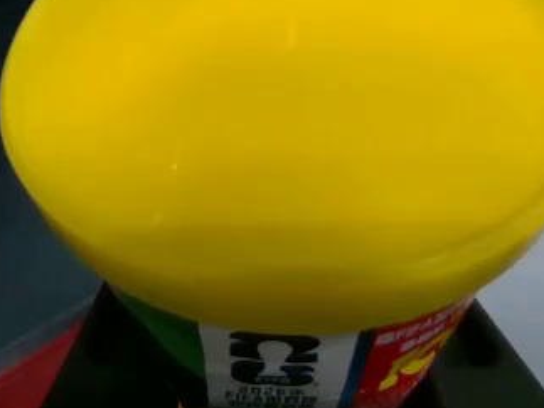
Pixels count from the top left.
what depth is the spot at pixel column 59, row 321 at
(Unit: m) 0.284 m.
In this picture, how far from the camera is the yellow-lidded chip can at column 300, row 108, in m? 0.054 m.
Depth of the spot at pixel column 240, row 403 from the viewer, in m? 0.072 m.
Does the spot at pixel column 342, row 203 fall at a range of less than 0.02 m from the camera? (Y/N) N.
